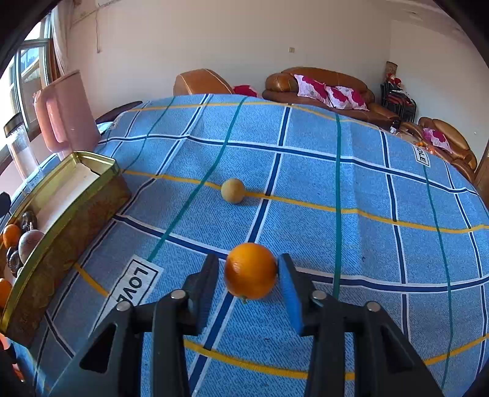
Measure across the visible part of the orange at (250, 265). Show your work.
True size ≈ 3.6 cm
Edge pixels: (250, 242), (250, 299)
Size in the image = 299 - 242 = 57 px
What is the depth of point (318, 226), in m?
0.17
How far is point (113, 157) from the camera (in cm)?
28.1
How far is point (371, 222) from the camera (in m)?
0.17
